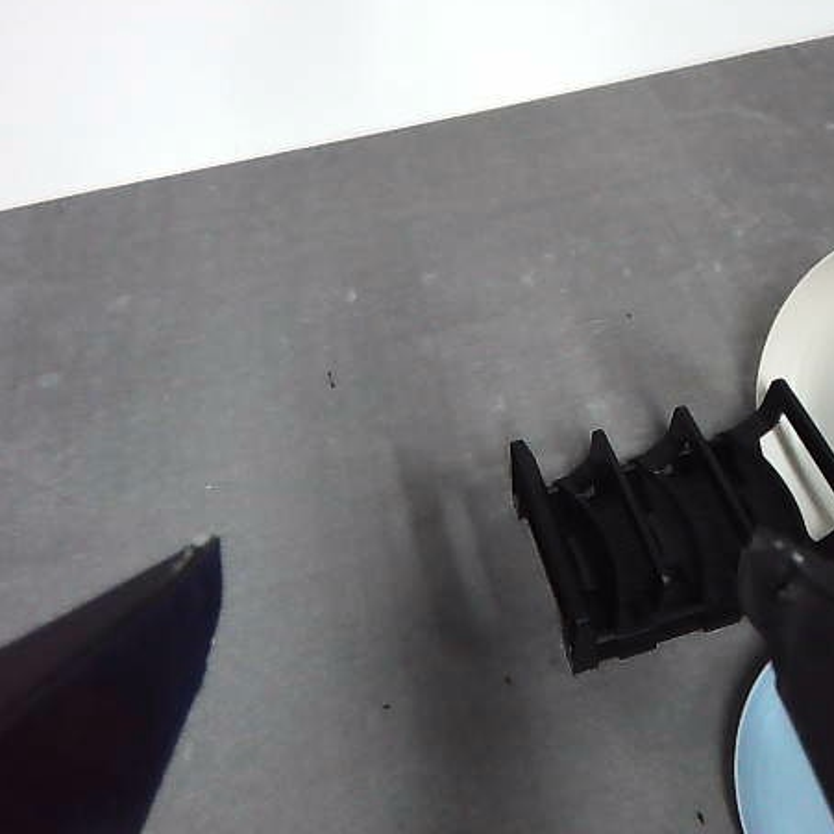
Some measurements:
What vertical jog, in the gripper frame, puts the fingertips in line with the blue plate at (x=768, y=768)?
It's 28.1 centimetres down.
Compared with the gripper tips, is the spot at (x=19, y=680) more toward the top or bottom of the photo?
The spot at (x=19, y=680) is closer to the bottom edge than the gripper tips.
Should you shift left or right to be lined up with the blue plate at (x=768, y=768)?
Right, that's it.
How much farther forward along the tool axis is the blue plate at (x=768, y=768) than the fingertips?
24.3 centimetres more.
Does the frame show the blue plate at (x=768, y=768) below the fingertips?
Yes.
